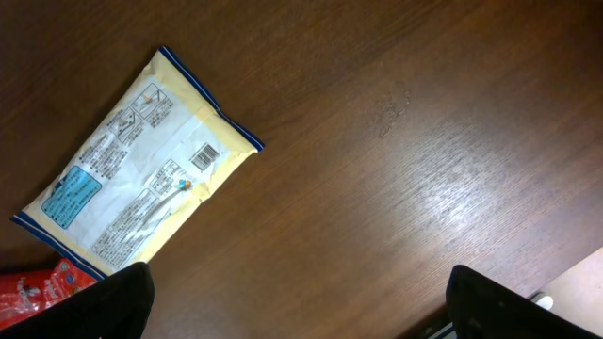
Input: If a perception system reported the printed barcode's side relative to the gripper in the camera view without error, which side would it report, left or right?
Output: Left
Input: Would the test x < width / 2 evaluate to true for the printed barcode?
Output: Yes
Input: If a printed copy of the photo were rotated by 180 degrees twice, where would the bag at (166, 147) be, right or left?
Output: Left
